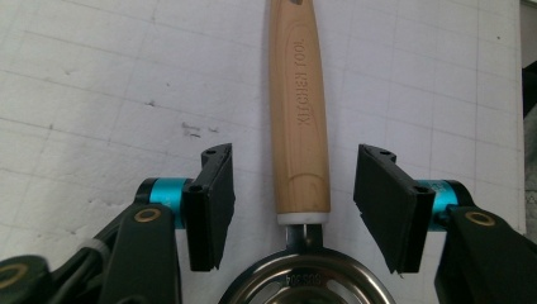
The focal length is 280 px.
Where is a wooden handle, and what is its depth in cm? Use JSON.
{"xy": [296, 91], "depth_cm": 10.7}
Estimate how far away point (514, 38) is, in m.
0.152
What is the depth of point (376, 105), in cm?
13.2
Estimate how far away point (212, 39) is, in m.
0.128
